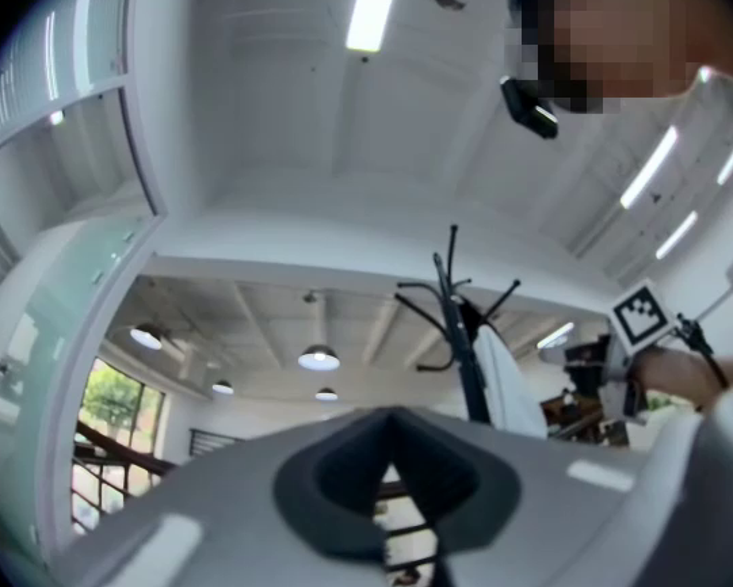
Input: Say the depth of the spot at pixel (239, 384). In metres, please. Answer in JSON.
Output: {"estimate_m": 5.090}
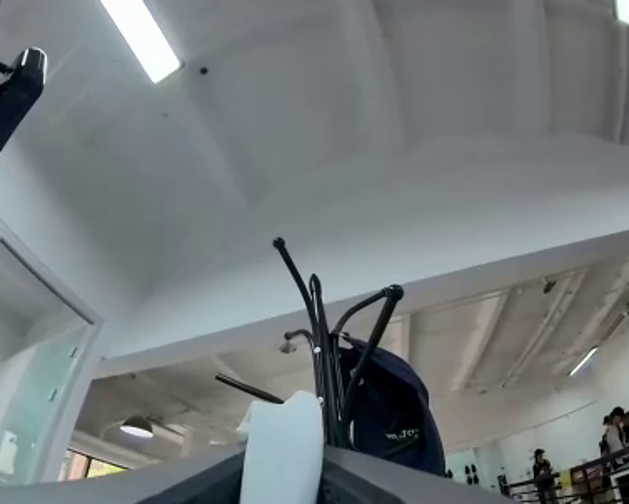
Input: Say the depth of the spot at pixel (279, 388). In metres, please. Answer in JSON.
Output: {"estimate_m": 4.367}
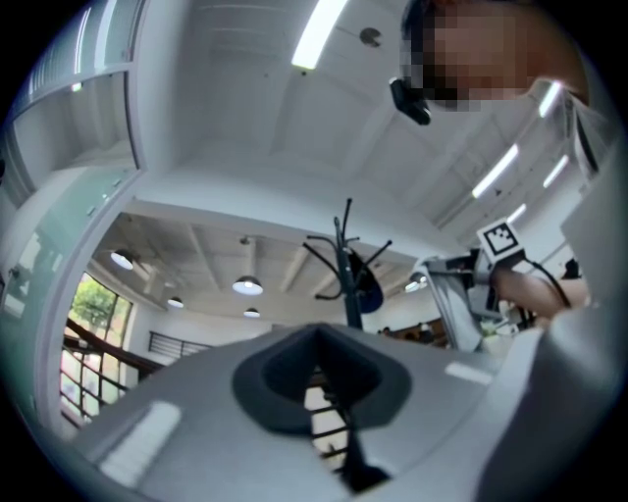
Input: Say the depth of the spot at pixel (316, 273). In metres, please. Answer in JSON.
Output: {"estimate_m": 5.264}
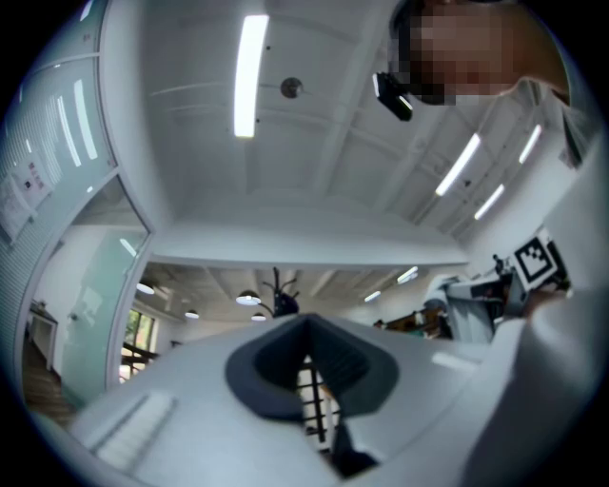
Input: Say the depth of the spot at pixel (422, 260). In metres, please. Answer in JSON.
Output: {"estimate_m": 2.542}
